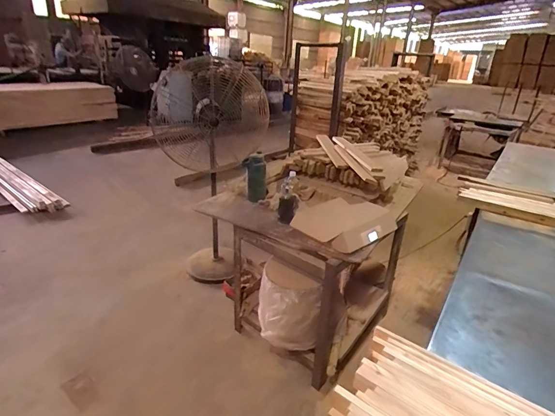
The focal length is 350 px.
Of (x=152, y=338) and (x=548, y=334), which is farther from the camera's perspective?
(x=152, y=338)

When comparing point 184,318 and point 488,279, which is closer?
point 488,279

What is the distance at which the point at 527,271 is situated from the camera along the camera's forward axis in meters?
1.46

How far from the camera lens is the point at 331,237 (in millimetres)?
1450

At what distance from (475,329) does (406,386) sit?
0.46 meters

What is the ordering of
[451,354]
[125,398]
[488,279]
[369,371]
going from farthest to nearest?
[125,398] > [488,279] > [451,354] > [369,371]

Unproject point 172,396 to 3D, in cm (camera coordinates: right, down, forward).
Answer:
(-52.9, 95.0, 175.3)

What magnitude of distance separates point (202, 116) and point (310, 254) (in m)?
1.17

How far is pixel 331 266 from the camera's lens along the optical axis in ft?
4.78

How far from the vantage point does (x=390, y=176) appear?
2.03 metres

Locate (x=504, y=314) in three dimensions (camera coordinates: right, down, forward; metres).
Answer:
(0.789, 0.370, 1.206)

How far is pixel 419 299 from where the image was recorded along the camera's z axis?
256.7 centimetres

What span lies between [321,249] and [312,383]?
759 millimetres

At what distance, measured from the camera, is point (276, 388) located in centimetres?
178.8

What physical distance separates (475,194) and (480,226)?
43.4 centimetres

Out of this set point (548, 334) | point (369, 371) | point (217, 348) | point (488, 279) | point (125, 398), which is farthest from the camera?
point (217, 348)

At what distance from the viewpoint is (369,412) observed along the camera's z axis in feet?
2.47

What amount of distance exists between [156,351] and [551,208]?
8.207ft

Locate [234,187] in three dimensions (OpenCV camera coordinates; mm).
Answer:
(-261, -122, 2107)

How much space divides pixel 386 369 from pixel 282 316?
0.71 meters

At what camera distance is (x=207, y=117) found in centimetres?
211.8

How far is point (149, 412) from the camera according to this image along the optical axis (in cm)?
166.5

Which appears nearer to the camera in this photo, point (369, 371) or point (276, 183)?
point (369, 371)
